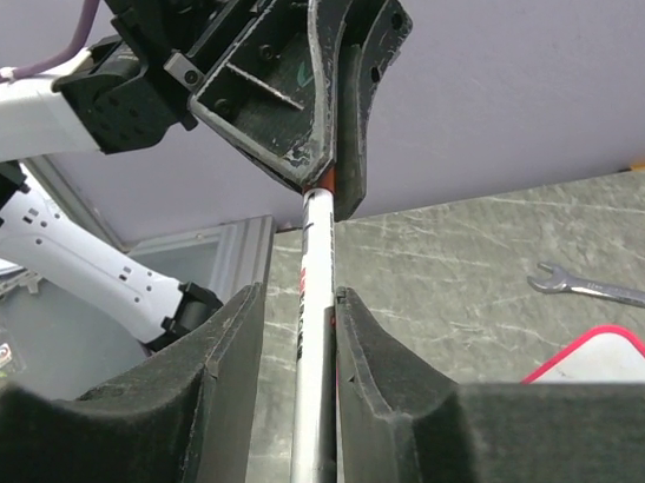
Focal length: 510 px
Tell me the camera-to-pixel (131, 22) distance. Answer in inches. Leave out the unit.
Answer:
11.2
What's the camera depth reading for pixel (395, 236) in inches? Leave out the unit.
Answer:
30.0
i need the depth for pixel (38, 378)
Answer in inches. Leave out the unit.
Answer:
29.4
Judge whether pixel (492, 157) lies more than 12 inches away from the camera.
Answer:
Yes.
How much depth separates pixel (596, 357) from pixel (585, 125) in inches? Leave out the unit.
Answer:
12.8
